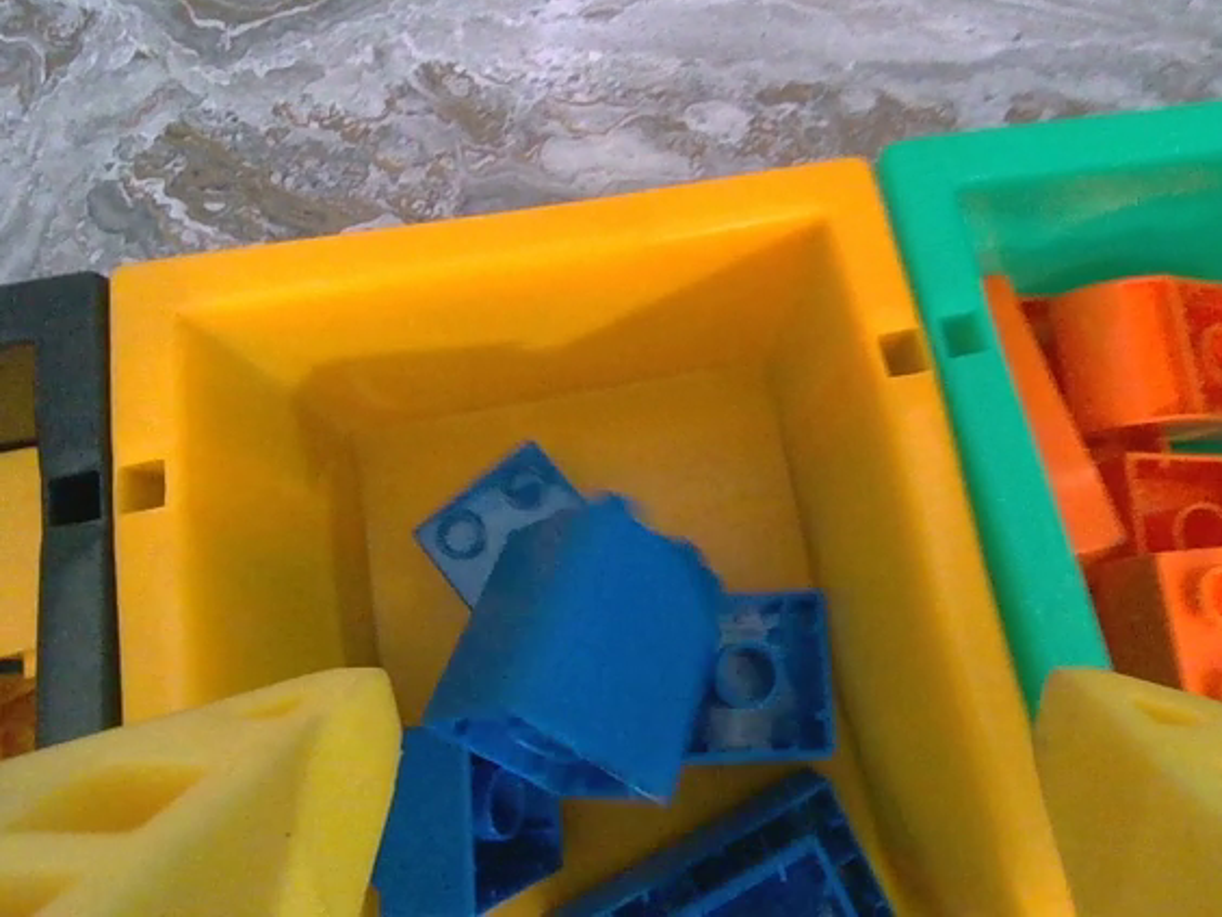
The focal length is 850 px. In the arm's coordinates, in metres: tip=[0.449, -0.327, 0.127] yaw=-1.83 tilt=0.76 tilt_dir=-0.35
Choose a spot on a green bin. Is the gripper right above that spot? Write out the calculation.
Green bin: at (999, 445)
Spot straight below the gripper: (688, 699)
Gap right in the picture ≈ 0.045 m
Gap up in the picture ≈ 0.038 m
Picture right, in the arm's axes = (cos(yaw), sin(yaw)) = (cos(-1.83), sin(-1.83)) = (-0.256, -0.967)
Picture up, in the arm's axes = (-sin(yaw), cos(yaw)) = (0.967, -0.256)
Move = gap right * picture right + gap up * picture up = 0.045 * (-0.256, -0.967) + 0.038 * (0.967, -0.256) = (0.025, -0.053) m
Target = tip + move = (0.449, -0.327) + (0.025, -0.053) = (0.474, -0.380) m
Distance to move = sqrt(0.025^2 + (-0.053)^2) = 0.059 m
Lined up (within 0.02 m)? 0.059 >= 0.02, so no
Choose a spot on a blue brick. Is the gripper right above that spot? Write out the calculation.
Blue brick: at (581, 640)
Spot straight below the gripper: (688, 699)
Gap right in the picture ≈ -0.018 m
Gap up in the picture ≈ 0.010 m
Picture right, in the arm's axes = (cos(yaw), sin(yaw)) = (cos(-1.83), sin(-1.83)) = (-0.256, -0.967)
Picture up, in the arm's axes = (-sin(yaw), cos(yaw)) = (0.967, -0.256)
Move = gap right * picture right + gap up * picture up = -0.018 * (-0.256, -0.967) + 0.010 * (0.967, -0.256) = (0.014, 0.015) m
Target = tip + move = (0.449, -0.327) + (0.014, 0.015) = (0.463, -0.312) m
Distance to move = sqrt(0.014^2 + 0.015^2) = 0.021 m
Lined up (within 0.02 m)? 0.021 >= 0.02, so no
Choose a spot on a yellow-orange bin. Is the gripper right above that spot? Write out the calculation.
Yellow-orange bin: at (848, 419)
Spot straight below the gripper: (688, 699)
Gap right in the picture ≈ 0.026 m
Gap up in the picture ≈ 0.046 m
Picture right, in the arm's axes = (cos(yaw), sin(yaw)) = (cos(-1.83), sin(-1.83)) = (-0.256, -0.967)
Picture up, in the arm's axes = (-sin(yaw), cos(yaw)) = (0.967, -0.256)
Move = gap right * picture right + gap up * picture up = 0.026 * (-0.256, -0.967) + 0.046 * (0.967, -0.256) = (0.038, -0.037) m
Target = tip + move = (0.449, -0.327) + (0.038, -0.037) = (0.487, -0.364) m
Distance to move = sqrt(0.038^2 + (-0.037)^2) = 0.053 m
Lined up (within 0.02 m)? 0.053 >= 0.02, so no
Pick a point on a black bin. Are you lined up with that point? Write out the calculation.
Black bin: at (59, 504)
Spot straight below the gripper: (688, 699)
Gap right in the picture ≈ -0.090 m
Gap up in the picture ≈ 0.027 m
Picture right, in the arm's axes = (cos(yaw), sin(yaw)) = (cos(-1.83), sin(-1.83)) = (-0.256, -0.967)
Picture up, in the arm's axes = (-sin(yaw), cos(yaw)) = (0.967, -0.256)
Move = gap right * picture right + gap up * picture up = -0.090 * (-0.256, -0.967) + 0.027 * (0.967, -0.256) = (0.049, 0.080) m
Target = tip + move = (0.449, -0.327) + (0.049, 0.080) = (0.498, -0.247) m
Distance to move = sqrt(0.049^2 + 0.080^2) = 0.094 m
Lined up (within 0.02 m)? 0.094 >= 0.02, so no
